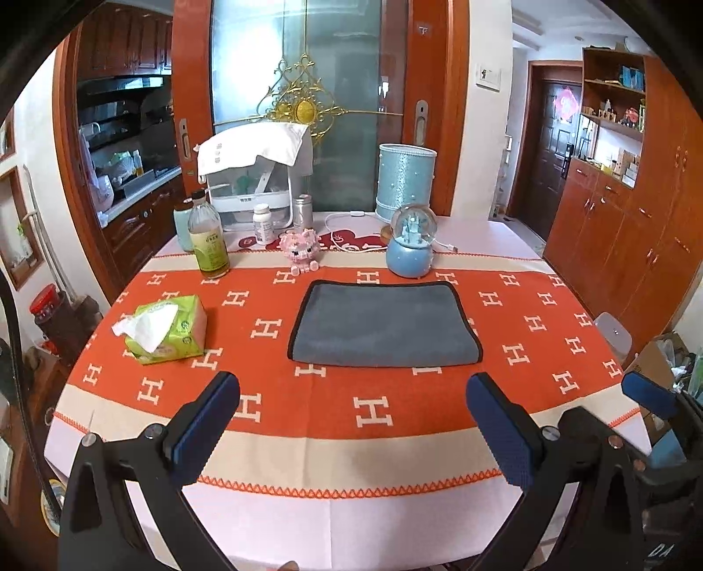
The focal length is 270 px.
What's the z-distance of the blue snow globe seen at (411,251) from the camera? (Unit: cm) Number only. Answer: 52.6
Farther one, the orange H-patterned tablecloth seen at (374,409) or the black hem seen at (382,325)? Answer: black hem
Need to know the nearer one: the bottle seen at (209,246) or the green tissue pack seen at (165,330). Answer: green tissue pack
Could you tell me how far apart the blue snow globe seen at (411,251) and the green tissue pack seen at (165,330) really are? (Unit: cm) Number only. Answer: 46.7
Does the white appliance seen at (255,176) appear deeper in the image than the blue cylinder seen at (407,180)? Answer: Yes.
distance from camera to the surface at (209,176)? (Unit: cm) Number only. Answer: 62.2
